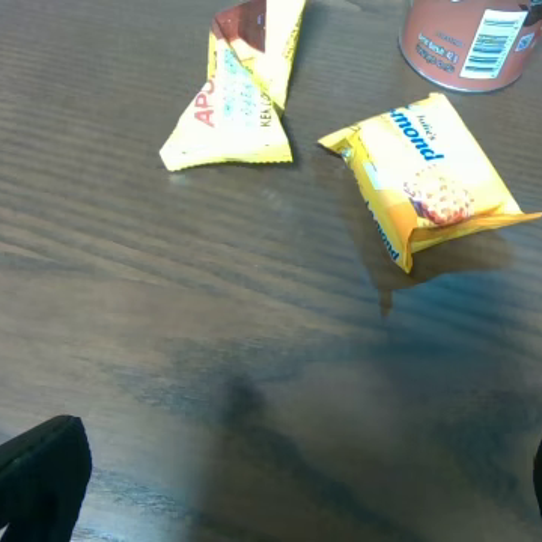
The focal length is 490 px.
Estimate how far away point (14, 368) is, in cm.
17.6
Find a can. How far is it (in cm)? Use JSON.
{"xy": [473, 36], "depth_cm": 21.4}
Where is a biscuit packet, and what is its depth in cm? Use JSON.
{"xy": [429, 178], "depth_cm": 18.9}
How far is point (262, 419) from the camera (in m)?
0.172
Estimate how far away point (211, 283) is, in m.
0.194
